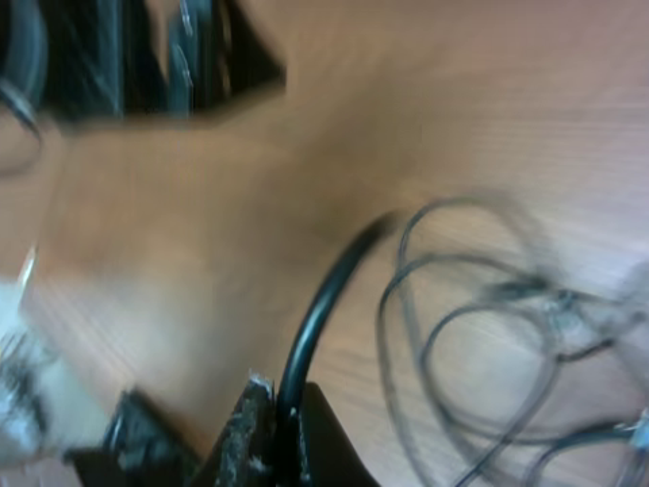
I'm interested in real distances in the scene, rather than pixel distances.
[request] Work out how far the point at <114, 230> is from the point at <325, 133>. Round it. Don't use digits.
[reply] thirty-nine centimetres
[request] depth of the point at <325, 133>
Round it. Don't use digits.
[reply] forty-eight centimetres
[request] Verify: the point at <114, 230> has smaller depth from the camera than the point at <567, 290>.
[reply] no
[request] I'd like the distance from the camera to the point at <363, 456>. Round it. Don't use digits.
[reply] forty centimetres
[request] Checking: how far is the point at <567, 290> from the point at <363, 456>? Round it. Don't use digits.
[reply] twenty-two centimetres
[request] Which is further into the scene, the point at <268, 418> or the point at <211, 104>?
[reply] the point at <211, 104>
[request] I need the actual distance from the point at <158, 41> to the point at <268, 418>, not the on-screen one. Round it. Don't use digits.
[reply] sixteen centimetres
